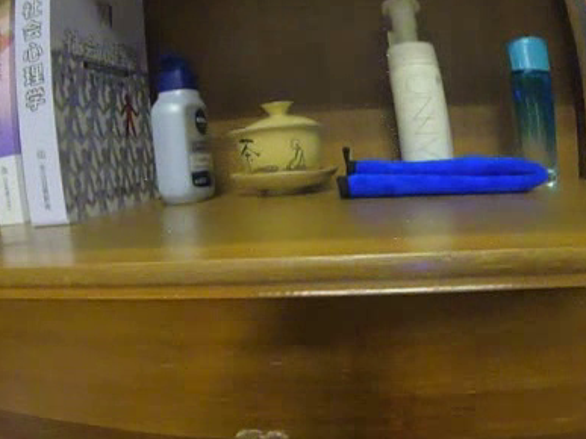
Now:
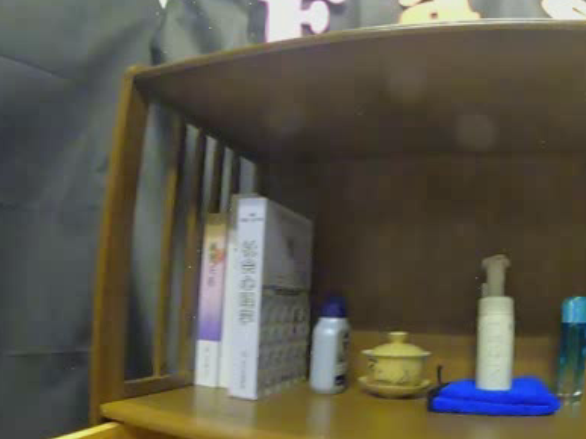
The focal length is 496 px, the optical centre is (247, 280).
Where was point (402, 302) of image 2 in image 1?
[278, 81]
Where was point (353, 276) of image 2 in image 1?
[205, 54]
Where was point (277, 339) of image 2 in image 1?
[97, 132]
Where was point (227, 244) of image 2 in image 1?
[12, 20]
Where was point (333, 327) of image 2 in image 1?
[178, 102]
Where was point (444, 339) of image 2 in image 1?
[346, 116]
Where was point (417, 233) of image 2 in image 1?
out of view
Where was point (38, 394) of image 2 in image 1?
out of view
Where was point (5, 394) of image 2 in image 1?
out of view
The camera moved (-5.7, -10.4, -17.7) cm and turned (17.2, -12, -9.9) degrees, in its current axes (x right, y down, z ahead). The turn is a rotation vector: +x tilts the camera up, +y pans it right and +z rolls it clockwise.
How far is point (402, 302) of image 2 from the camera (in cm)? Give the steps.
Same point in image 1: (278, 81)
Lens distortion: too large to triangulate
Estimated depth ≈ 65.2 cm
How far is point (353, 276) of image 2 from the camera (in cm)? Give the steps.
Same point in image 1: (205, 54)
Lens distortion: too large to triangulate
Estimated depth ≈ 68.5 cm
